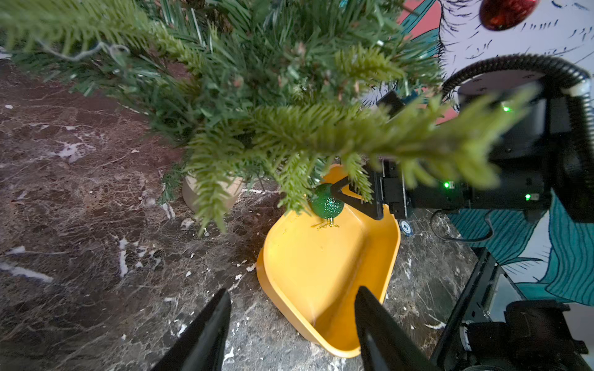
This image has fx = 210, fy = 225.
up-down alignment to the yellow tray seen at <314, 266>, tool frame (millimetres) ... 164 down
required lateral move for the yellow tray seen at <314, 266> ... right
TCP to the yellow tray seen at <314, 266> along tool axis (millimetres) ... 165
